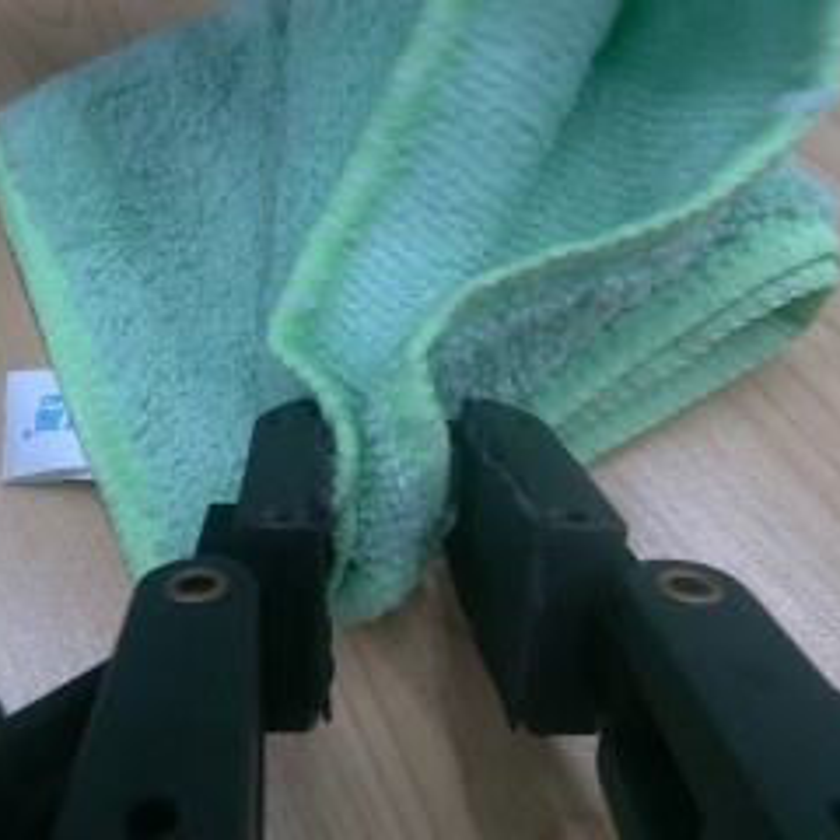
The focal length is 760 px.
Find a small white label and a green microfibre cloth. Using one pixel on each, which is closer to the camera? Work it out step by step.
Small white label: at (43, 446), depth ≈ 13.2 cm
Green microfibre cloth: at (393, 208), depth ≈ 9.1 cm
Depths: 9.1 < 13.2
Closer: green microfibre cloth
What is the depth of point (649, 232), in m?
0.08
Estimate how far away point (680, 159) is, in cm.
9.1
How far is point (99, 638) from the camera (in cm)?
11.6
